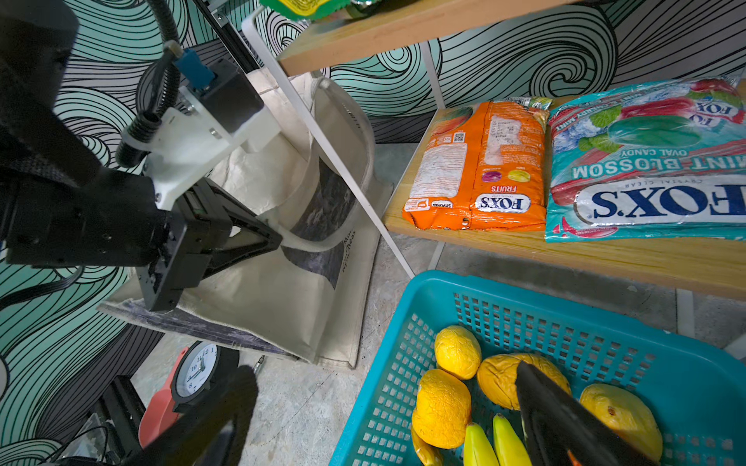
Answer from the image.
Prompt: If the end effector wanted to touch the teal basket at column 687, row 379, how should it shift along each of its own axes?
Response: Right 22.9 cm, then down 9.4 cm, then forward 6.2 cm.

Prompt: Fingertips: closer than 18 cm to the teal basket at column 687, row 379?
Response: No.

